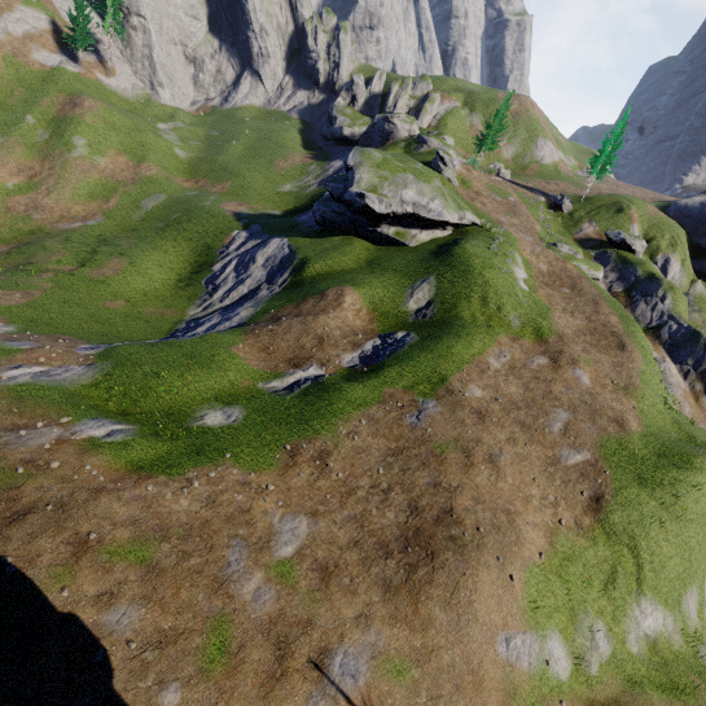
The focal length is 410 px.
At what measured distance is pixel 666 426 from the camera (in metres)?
26.3

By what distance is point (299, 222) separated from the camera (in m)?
46.0

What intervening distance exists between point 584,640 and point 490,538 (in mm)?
5993

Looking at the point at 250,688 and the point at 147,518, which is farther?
the point at 147,518

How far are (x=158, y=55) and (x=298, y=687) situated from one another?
87.2 m

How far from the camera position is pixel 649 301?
41647mm

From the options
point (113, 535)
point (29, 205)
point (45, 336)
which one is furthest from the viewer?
point (29, 205)

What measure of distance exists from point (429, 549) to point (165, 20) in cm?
8846

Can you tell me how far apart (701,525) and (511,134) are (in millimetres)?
65055

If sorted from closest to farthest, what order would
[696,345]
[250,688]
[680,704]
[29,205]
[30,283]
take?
[250,688] → [680,704] → [30,283] → [696,345] → [29,205]

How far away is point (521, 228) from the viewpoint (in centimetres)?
4416

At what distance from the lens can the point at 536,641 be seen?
15.3 m

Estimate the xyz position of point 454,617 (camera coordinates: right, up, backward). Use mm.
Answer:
(3663, -9649, -14648)

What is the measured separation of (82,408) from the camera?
19673 mm

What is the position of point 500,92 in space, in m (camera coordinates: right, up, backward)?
(24.67, 43.46, -72.78)

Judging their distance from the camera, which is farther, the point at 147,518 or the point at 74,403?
the point at 74,403

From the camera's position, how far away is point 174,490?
16.2 metres

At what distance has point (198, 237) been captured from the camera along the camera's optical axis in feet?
152

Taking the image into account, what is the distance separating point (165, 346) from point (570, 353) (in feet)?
89.1

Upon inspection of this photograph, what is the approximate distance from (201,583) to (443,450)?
12.2 m

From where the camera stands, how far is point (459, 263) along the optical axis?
33328mm

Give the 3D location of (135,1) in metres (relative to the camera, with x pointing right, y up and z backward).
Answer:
(-33.82, 54.12, -66.68)

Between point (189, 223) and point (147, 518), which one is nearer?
point (147, 518)
